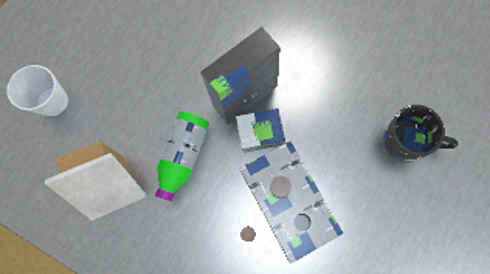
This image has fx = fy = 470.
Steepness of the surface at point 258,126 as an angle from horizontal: 0 deg
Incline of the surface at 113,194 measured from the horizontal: 73 deg
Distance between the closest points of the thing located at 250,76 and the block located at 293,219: 3.6 inches
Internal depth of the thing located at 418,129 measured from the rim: 3.0 inches
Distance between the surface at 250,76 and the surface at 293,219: 9.5 inches
